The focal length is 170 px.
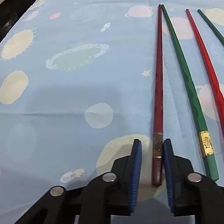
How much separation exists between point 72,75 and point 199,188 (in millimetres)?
155

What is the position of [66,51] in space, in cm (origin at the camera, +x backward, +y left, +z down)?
(-19.8, 5.7, -7.1)

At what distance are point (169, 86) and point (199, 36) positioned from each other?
0.281ft

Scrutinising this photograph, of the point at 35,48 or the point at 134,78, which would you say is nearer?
the point at 134,78

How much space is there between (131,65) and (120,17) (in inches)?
3.90

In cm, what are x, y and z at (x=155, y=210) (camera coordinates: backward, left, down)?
(-10.6, -2.7, 6.9)

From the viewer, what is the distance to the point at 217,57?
0.16 meters

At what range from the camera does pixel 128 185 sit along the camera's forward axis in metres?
0.08

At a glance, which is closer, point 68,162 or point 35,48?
point 68,162

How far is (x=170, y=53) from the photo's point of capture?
0.558ft

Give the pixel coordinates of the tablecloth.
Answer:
(66, 113)

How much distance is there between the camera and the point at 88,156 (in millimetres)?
134

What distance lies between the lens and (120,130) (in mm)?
140

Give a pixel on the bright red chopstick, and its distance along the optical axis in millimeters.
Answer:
(216, 93), 136 millimeters

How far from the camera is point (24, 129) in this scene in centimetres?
15.6

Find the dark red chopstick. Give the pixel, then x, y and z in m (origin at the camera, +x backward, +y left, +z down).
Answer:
(159, 84), at (-0.152, -0.042, -0.025)

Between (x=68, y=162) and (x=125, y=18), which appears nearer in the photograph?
(x=68, y=162)

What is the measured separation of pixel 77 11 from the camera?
0.807 ft

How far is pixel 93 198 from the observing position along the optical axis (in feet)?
0.23

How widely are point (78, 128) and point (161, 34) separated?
14.1 centimetres

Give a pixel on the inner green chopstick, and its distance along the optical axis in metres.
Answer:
(186, 84), 0.147 metres
